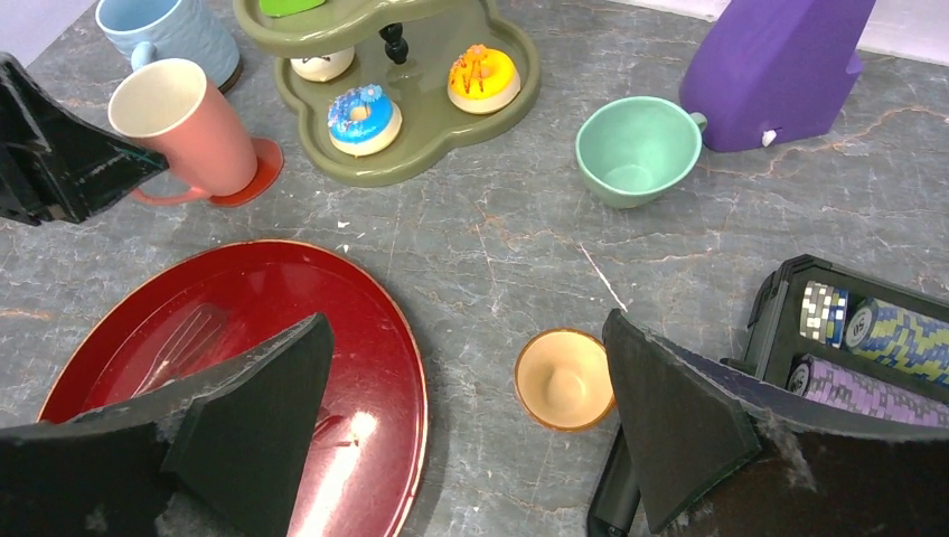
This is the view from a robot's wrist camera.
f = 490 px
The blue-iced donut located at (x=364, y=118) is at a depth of 44.9 centimeters.
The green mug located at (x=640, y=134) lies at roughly 40.0 centimeters from the camera.
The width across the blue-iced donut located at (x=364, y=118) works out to 6.6 centimeters.
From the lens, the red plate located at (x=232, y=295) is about 41.4 centimeters away.
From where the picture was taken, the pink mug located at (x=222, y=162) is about 41.9 centimeters away.
